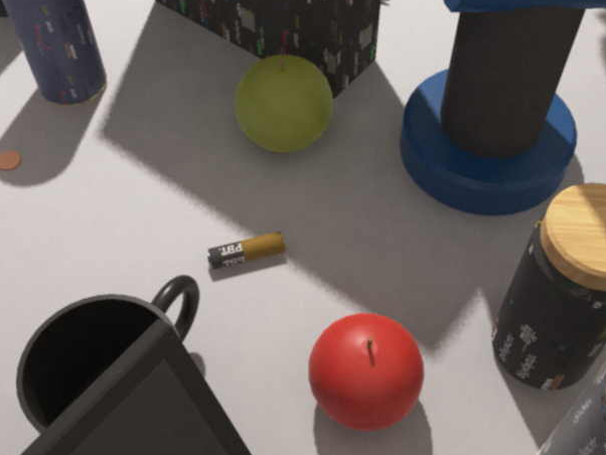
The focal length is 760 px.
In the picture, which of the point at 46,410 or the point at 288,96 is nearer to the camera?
the point at 46,410

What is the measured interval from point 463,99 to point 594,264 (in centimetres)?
17.1

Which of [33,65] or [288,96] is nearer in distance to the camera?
[288,96]

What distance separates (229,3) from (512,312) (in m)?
0.333

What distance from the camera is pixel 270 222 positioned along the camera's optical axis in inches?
20.79

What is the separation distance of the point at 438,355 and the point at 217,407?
0.203 metres

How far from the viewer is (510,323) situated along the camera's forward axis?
1.404ft

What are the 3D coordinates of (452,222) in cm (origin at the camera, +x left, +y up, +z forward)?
(-10.3, 0.3, 52.7)

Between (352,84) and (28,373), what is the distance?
0.338m

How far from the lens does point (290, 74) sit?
1.705 feet

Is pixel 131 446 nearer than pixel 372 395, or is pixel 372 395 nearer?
pixel 131 446

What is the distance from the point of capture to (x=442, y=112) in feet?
1.731

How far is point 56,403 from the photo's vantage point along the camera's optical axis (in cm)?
43.2

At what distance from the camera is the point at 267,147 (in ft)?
1.774

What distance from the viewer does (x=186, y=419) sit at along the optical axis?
0.960 feet

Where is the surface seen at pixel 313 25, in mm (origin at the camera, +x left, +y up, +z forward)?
(-8, 146, 550)

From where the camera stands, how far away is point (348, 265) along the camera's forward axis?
50.8cm

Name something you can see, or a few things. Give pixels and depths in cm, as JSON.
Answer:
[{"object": "coin", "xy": [8, 160], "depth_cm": 56.0}, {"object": "battery", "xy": [246, 250], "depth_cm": 49.9}, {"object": "jar", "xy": [566, 289], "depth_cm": 36.7}]
